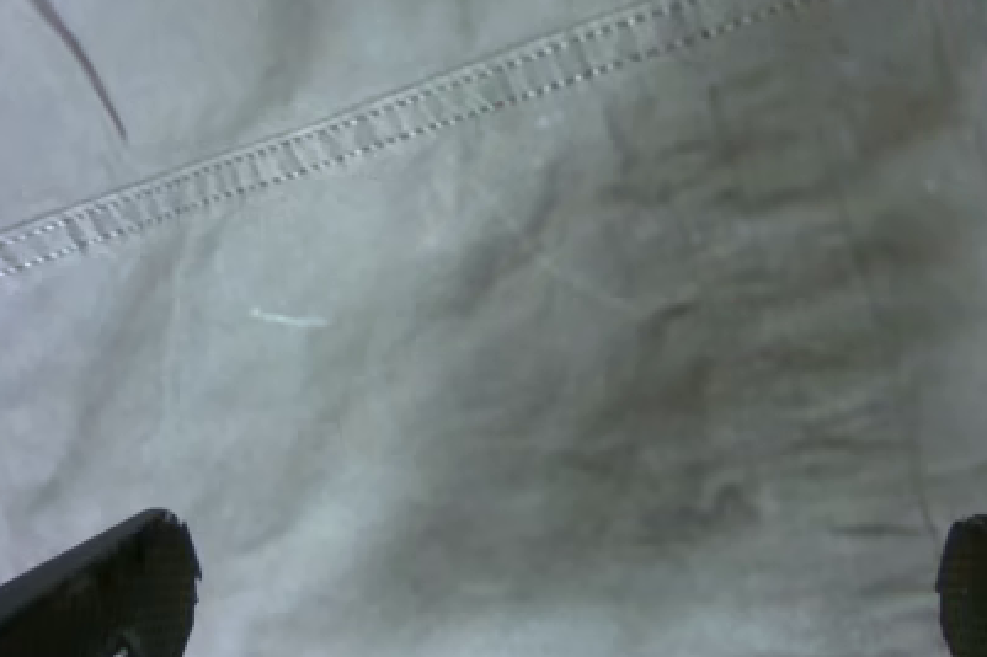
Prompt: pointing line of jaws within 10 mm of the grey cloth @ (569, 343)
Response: No

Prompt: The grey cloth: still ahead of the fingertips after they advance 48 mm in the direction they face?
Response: Yes

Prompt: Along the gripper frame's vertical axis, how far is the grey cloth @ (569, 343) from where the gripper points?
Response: Down 23 mm

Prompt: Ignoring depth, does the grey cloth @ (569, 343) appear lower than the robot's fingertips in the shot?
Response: No

